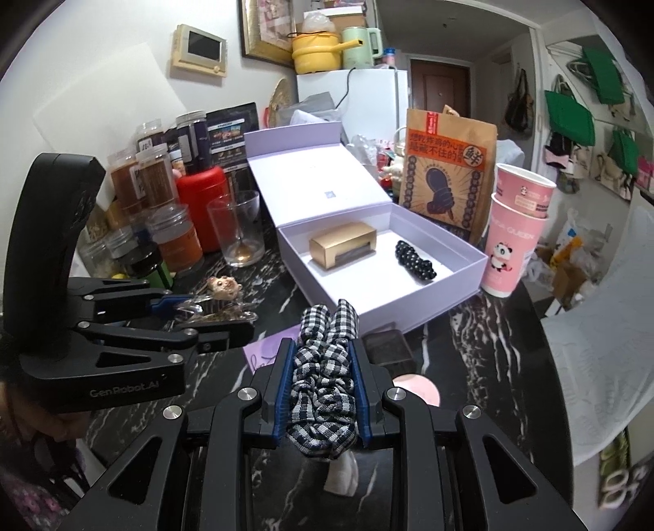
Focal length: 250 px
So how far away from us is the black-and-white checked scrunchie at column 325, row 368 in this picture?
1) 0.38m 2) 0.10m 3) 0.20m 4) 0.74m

2

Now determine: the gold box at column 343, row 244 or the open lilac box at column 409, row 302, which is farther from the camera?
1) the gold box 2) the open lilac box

1

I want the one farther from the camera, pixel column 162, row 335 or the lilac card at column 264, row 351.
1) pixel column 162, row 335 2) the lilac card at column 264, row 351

2

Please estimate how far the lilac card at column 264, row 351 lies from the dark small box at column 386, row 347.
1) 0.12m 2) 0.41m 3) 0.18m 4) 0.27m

1

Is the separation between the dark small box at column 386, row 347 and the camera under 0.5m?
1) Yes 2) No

1

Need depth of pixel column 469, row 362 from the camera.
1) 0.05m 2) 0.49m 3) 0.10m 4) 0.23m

4

